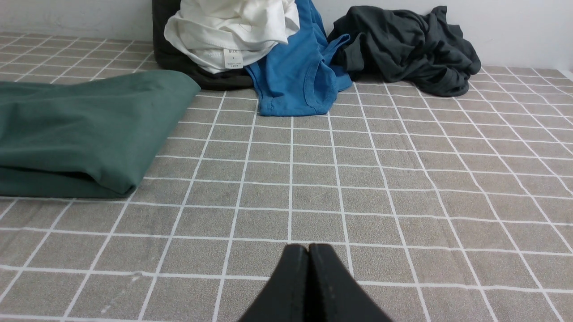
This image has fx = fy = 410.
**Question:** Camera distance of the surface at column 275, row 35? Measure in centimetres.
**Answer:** 53.1 centimetres.

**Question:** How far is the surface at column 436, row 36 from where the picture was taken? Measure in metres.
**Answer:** The depth is 0.606 metres.

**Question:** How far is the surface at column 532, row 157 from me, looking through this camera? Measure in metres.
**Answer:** The camera is 0.461 metres from the surface at column 532, row 157.

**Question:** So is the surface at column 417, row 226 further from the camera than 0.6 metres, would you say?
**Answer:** No

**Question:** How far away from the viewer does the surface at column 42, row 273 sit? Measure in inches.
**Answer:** I'd estimate 11.3 inches.

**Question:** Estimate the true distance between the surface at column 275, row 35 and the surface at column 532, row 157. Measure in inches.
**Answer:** Straight line: 13.4 inches.

